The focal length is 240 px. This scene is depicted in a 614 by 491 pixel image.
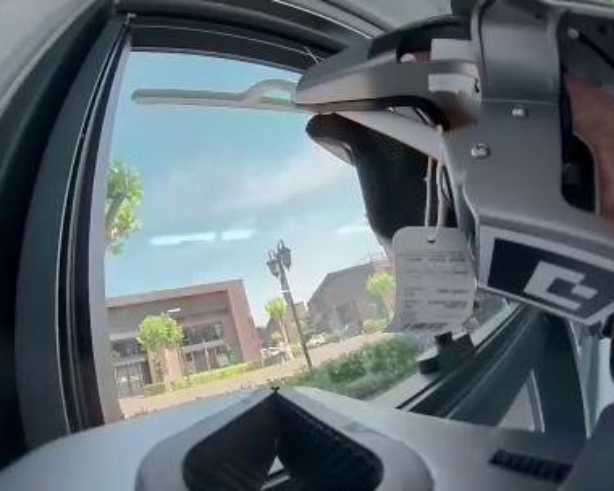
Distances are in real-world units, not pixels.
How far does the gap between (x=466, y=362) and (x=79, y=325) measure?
0.386 meters

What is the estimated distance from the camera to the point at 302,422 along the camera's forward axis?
7.6 cm

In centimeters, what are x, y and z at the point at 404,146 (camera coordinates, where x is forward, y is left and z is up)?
(12.7, -5.3, 5.4)

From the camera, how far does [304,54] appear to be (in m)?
0.539

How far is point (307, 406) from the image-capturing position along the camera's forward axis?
81mm

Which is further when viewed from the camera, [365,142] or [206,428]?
[365,142]

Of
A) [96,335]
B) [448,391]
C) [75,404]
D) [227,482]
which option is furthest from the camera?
[448,391]

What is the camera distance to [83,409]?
89 mm

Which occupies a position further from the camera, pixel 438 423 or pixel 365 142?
pixel 365 142

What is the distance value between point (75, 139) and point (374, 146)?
9.40 inches

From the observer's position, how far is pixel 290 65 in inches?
22.81

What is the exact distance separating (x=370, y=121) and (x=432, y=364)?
0.877 ft

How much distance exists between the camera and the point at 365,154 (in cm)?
14.4

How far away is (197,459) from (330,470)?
0.046 m

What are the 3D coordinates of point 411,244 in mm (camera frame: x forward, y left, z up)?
(103, -45, 1)

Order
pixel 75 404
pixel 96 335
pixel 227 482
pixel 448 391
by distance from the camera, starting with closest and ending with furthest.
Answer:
pixel 227 482, pixel 75 404, pixel 96 335, pixel 448 391

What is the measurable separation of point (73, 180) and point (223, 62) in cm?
53.7

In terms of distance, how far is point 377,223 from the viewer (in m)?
0.140

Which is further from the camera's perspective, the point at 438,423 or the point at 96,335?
the point at 96,335

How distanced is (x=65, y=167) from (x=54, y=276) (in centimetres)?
9.6

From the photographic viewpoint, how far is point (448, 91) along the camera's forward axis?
0.316 feet

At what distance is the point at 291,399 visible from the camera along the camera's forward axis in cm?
8.5

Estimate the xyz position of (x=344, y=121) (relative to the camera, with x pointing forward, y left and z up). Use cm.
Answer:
(15.0, -2.5, 7.9)
